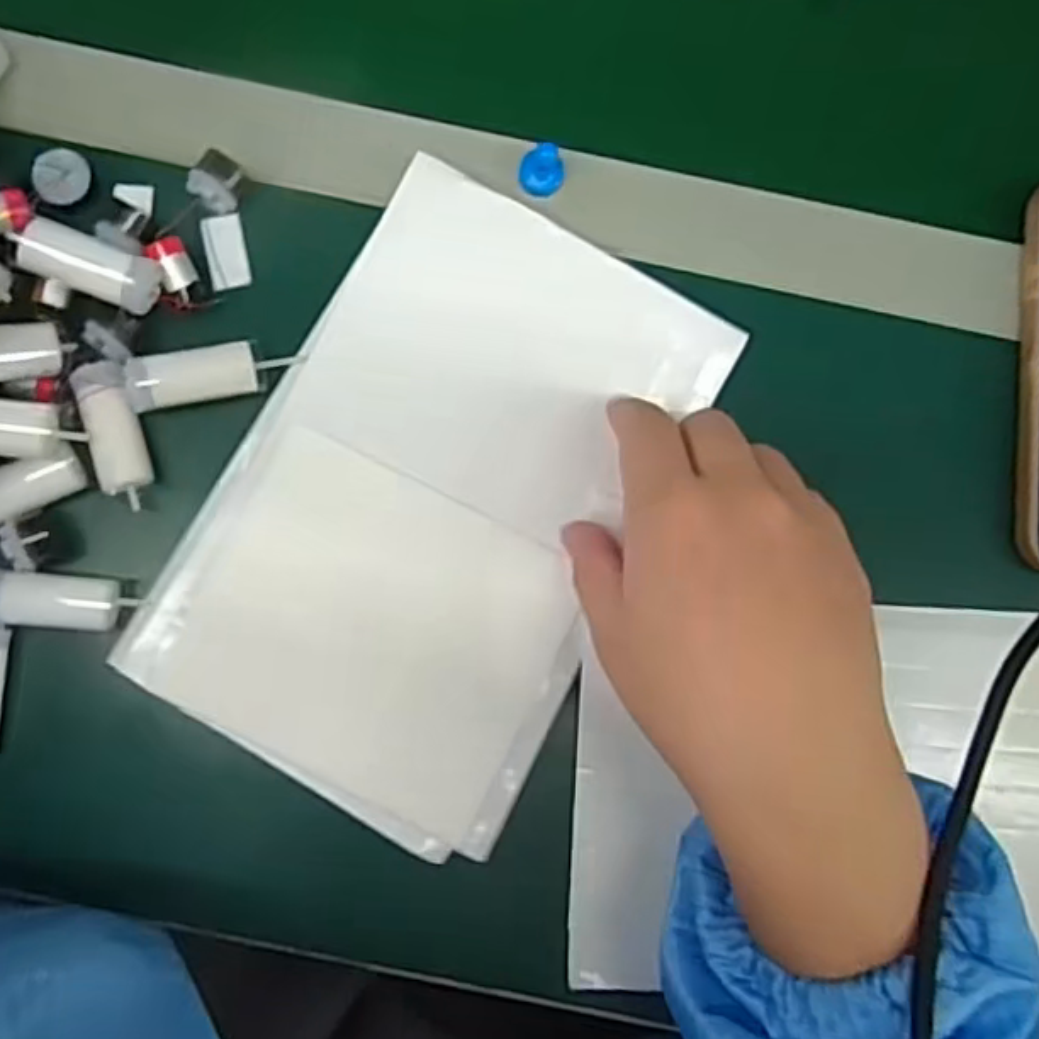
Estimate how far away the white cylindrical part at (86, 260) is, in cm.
35.8
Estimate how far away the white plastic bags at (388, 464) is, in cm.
37.5
